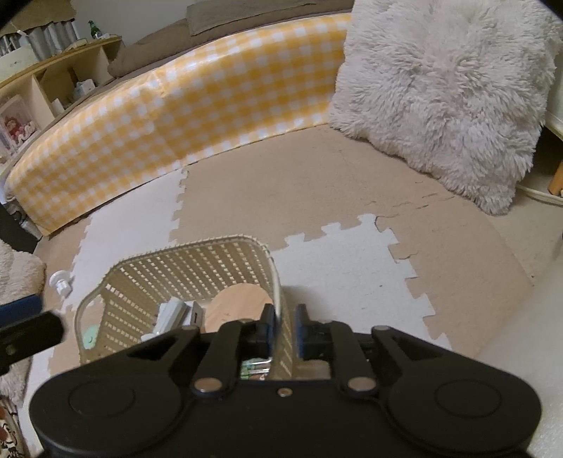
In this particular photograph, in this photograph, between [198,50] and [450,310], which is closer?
[450,310]

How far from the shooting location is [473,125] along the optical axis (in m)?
0.233

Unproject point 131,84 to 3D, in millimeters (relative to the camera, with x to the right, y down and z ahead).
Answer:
(-299, -306, 367)

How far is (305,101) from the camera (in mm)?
471

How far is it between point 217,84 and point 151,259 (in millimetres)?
337

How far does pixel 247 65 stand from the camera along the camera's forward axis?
375 millimetres

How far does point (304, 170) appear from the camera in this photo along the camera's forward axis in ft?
1.358

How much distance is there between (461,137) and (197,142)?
0.471 meters

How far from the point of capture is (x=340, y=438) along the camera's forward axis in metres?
0.039

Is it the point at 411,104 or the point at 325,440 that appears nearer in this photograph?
the point at 325,440

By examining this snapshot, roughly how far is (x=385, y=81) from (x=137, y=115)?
431 millimetres

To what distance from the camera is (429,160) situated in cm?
31.3

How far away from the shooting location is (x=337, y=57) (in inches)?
15.34

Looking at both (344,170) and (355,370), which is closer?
(355,370)

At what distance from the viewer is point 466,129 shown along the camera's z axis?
242 mm

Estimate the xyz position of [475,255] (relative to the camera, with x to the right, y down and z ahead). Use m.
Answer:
(0.222, 0.013, 0.252)

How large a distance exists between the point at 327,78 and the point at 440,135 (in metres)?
0.265

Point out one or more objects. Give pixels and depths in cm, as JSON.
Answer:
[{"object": "cork lid", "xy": [239, 306], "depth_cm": 23.2}]
